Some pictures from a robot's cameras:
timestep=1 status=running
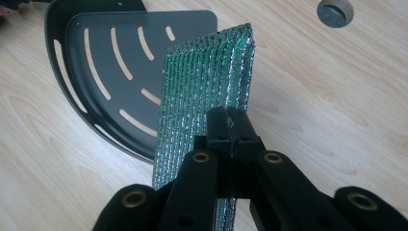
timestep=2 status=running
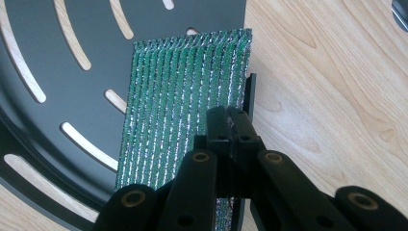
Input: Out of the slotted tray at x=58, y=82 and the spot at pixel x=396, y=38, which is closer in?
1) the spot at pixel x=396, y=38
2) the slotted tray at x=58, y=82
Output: 2)
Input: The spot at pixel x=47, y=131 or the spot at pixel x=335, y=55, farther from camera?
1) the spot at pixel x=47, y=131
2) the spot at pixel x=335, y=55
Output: 2)
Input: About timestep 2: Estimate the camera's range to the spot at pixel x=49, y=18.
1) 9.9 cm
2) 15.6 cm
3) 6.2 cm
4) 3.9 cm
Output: 2)
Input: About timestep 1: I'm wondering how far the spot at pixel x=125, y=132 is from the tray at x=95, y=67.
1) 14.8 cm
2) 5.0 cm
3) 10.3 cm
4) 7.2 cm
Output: 3)
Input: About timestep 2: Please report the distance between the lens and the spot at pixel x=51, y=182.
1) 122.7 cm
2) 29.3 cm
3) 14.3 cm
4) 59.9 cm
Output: 3)
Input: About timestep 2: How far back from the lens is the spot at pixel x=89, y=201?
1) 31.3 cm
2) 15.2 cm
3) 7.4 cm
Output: 2)
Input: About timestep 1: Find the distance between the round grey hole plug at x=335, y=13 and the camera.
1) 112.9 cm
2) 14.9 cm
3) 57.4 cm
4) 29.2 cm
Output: 4)
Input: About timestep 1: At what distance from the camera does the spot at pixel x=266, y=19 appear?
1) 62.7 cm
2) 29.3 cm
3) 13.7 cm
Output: 2)
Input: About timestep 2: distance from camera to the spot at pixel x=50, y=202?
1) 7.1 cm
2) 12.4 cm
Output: 2)
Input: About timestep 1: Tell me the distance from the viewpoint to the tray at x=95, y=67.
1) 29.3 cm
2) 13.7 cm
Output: 1)
